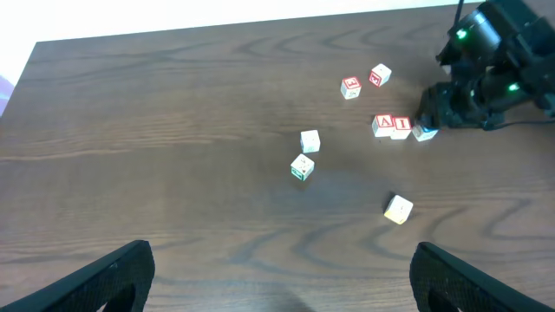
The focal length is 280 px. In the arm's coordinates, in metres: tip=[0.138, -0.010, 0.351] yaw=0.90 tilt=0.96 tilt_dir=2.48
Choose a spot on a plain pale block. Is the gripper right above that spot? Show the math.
Plain pale block: at (301, 165)
Going straight down, the gripper lands at: (281, 298)
Offset right in the picture ≈ 0.033 m
Offset up in the picture ≈ 0.205 m
Picture right, in the arm's axes = (cos(yaw), sin(yaw)) = (cos(0.90), sin(0.90)) = (0.622, 0.783)
Picture up, in the arm's axes = (-sin(yaw), cos(yaw)) = (-0.783, 0.622)
Move = offset right · picture right + offset up · picture up = 0.033 · (0.622, 0.783) + 0.205 · (-0.783, 0.622) = (-0.140, 0.153) m
Target = tip + move = (0.138, -0.010) + (-0.140, 0.153) = (-0.002, 0.143) m
Length of the move = √((-0.140)² + 0.153²) = 0.207 m
Lined up (within 0.02 m)? 0.207 ≥ 0.02, so no
